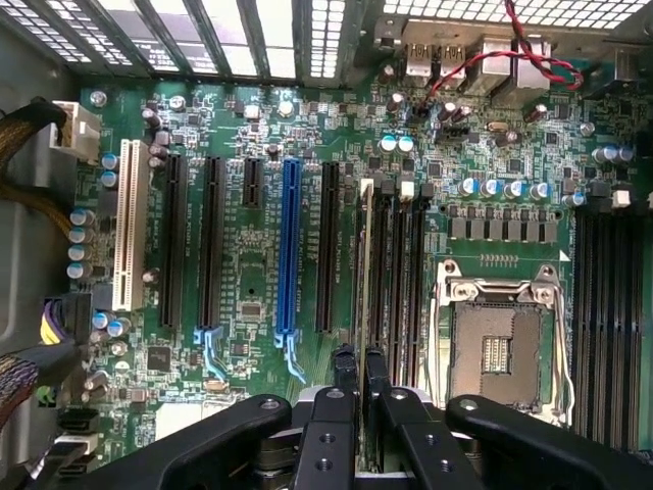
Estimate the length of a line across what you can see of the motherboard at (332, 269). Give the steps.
True size ≈ 27.1 cm
Edges: (68, 272), (573, 268)
Size in the image = √((573 − 68)² + (272 − 268)²) = 505 px
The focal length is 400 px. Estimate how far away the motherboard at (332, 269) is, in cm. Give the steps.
Depth = focal length × true size / size in the image = 400 × 27.1 / 505 = 21.5 cm
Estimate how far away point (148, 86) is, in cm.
21.5
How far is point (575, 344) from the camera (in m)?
0.22
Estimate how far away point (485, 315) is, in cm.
21.9
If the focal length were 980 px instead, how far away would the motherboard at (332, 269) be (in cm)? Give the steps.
Depth = focal length × true size / size in the image = 980 × 27.1 / 505 = 52.6 cm
